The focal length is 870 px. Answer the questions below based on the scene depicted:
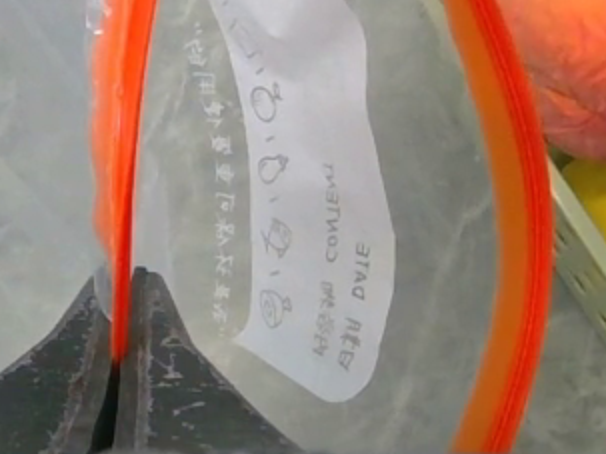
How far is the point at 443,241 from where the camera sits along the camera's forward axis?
0.345 metres

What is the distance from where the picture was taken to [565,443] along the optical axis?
1.079ft

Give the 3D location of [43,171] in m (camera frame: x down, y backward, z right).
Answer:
(-0.024, -0.361, -0.112)

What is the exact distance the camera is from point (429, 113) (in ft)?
1.164

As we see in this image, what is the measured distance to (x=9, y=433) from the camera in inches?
3.01

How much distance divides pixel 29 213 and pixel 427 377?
0.175 meters

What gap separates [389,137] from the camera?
354 millimetres

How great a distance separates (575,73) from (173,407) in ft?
0.597

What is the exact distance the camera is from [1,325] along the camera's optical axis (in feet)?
1.145

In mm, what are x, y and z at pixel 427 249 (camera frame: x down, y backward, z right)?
(8, -345, 46)

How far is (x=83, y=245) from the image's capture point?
353 millimetres

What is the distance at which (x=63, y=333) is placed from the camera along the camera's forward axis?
0.108 meters

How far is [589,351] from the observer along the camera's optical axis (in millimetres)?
334

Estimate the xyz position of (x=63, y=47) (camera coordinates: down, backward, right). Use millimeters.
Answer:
(-80, -371, -107)
